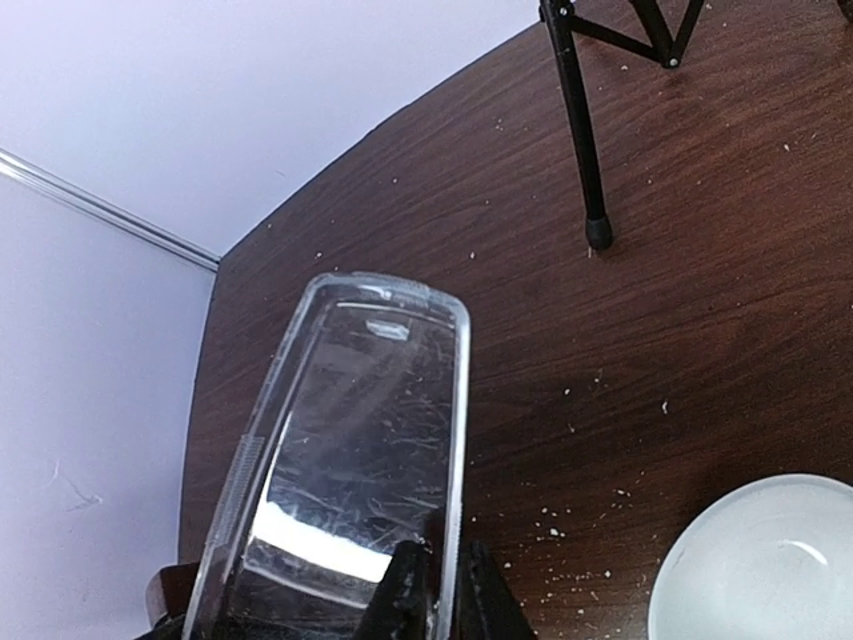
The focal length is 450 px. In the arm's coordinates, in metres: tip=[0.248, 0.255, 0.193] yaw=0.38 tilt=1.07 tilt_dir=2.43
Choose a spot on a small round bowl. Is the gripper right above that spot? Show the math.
Small round bowl: at (760, 570)
Spot straight below the gripper: (652, 526)
Offset right in the picture ≈ 0.060 m
Offset up in the picture ≈ -0.034 m
Picture right, in the arm's axes = (cos(yaw), sin(yaw)) = (cos(0.38), sin(0.38)) = (0.929, 0.371)
Picture up, in the arm's axes = (-sin(yaw), cos(yaw)) = (-0.371, 0.929)
Move = offset right × picture right + offset up × picture up = 0.060 × (0.929, 0.371) + (-0.034) × (-0.371, 0.929) = (0.068, -0.009) m
Goal = tip + move = (0.248, 0.255) + (0.068, -0.009) = (0.316, 0.246) m
Length of the move = √(0.068² + (-0.009)²) = 0.069 m
Lined up (within 0.02 m)? 0.069 ≥ 0.02, so no
